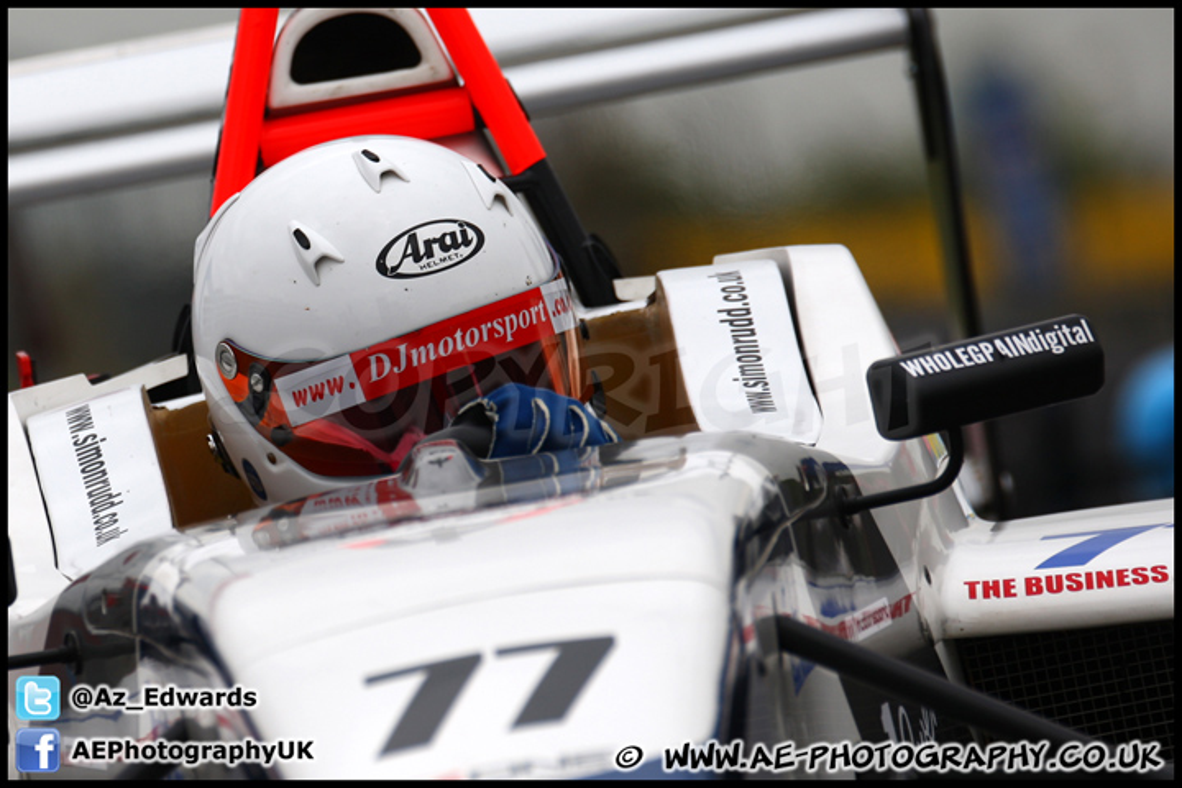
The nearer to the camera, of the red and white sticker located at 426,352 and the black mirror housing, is the black mirror housing.
